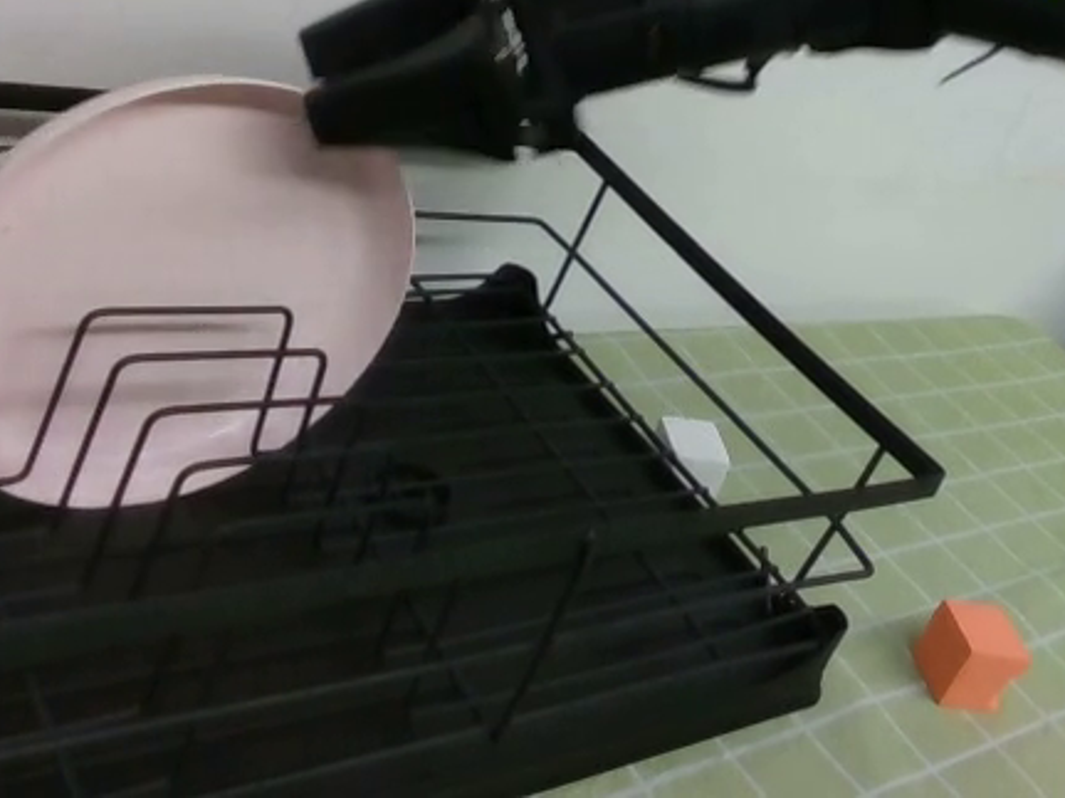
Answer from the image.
Prompt: Could you tell me the width of the orange cube at <972, 651> (inches)?
Response: 1.8 inches

Prompt: whats closer to the camera the plate at <181, 198> or the orange cube at <972, 651>
Response: the plate

Prompt: Which is the closer of the two, the rack at <460, 623> or the small white cube at <698, 445>?
Response: the rack

